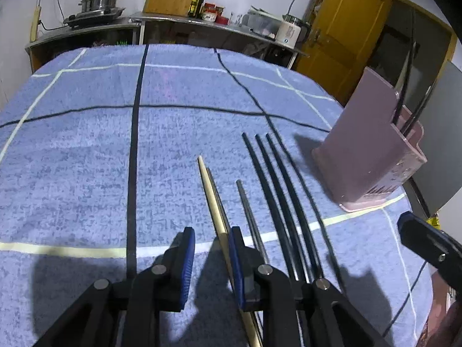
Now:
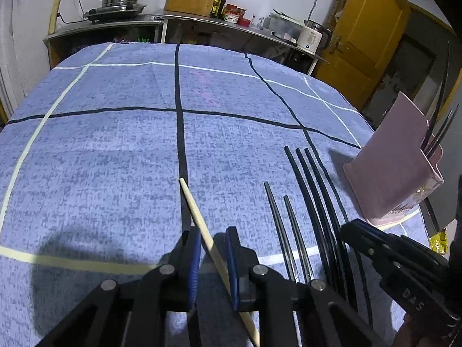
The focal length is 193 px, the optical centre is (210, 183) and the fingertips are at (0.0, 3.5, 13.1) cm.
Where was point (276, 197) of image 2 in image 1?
[227, 182]
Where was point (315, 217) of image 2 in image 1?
[273, 201]
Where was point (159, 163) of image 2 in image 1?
[111, 156]
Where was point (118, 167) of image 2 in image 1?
[75, 162]
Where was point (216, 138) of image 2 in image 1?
[170, 129]
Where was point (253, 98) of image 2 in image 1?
[215, 89]
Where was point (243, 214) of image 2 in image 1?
[189, 199]
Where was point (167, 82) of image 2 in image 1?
[131, 82]
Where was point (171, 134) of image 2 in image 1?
[125, 129]
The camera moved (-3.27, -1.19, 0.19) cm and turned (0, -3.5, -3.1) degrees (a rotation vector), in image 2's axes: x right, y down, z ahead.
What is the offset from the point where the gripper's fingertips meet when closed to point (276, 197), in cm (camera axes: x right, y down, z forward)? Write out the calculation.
Match in image 1: (227, 182)
Lens distortion: too large to triangulate
Depth: about 15.9 cm
Right of the camera: about 5.7 cm
Down from the camera: about 1.2 cm
Offset = (right, down, depth) - fingertips = (5.7, 1.2, 15.9) - (0.0, 3.5, 13.1) = (5.7, -2.3, 2.8) cm
Between the fingers? no
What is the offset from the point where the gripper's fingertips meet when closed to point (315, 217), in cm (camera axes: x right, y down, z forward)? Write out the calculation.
Match in image 1: (273, 201)
Lens distortion: too large to triangulate
Depth: about 15.4 cm
Right of the camera: about 9.5 cm
Down from the camera: about 3.1 cm
Offset = (right, down, depth) - fingertips = (9.5, 3.1, 15.4) - (0.0, 3.5, 13.1) = (9.5, -0.4, 2.3) cm
Between the fingers? no
